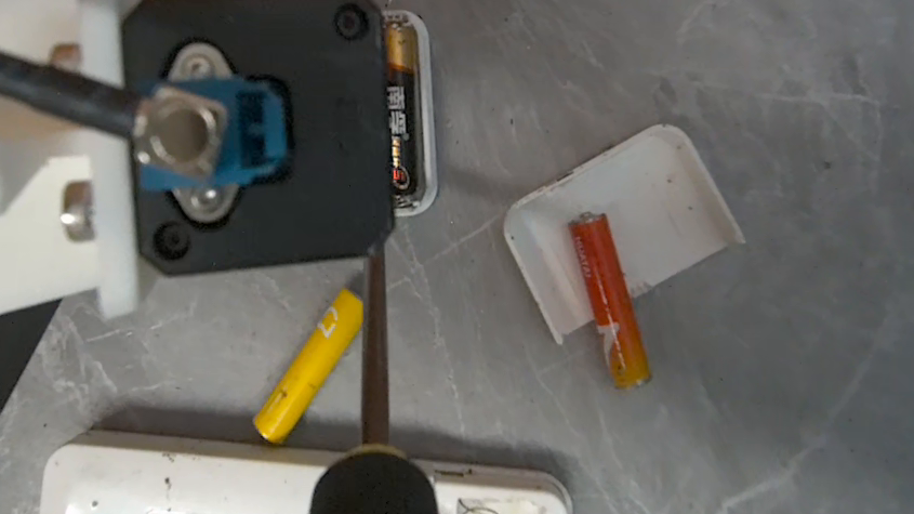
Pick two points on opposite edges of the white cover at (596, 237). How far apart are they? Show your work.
Real size: about 5.7 cm
Edges: (522, 276), (711, 177)
Apparent size = sqrt((711 - 522)^2 + (276 - 177)^2) = 213 px
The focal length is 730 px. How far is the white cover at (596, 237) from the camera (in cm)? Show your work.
Depth = focal length * real size / apparent size = 730 * 5.7 / 213 = 19.5 cm
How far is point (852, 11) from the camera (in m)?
0.207
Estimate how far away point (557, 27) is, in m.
0.213
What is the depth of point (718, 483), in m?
0.193
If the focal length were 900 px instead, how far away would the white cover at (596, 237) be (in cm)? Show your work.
Depth = focal length * real size / apparent size = 900 * 5.7 / 213 = 24.1 cm
